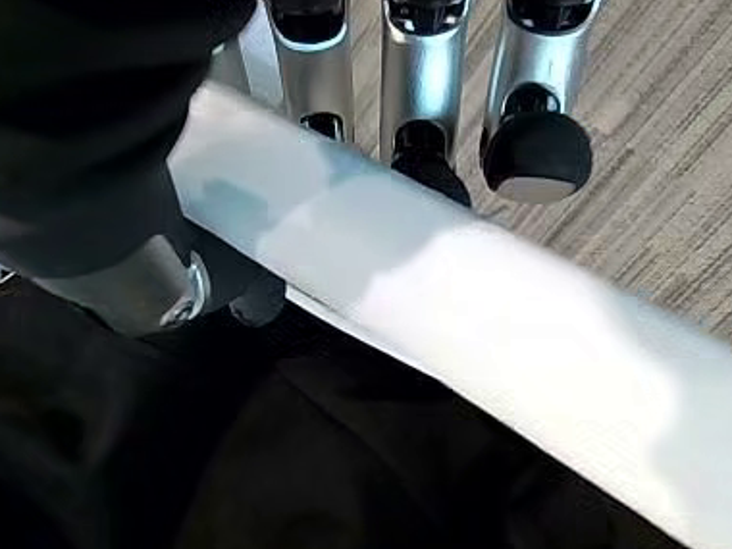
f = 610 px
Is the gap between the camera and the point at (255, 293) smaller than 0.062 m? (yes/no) No
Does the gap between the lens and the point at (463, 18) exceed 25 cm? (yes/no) No
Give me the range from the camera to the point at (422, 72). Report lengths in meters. 0.118
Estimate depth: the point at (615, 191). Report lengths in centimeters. 84.4
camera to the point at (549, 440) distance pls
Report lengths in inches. 3.7
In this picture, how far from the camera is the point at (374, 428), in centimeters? 15.7
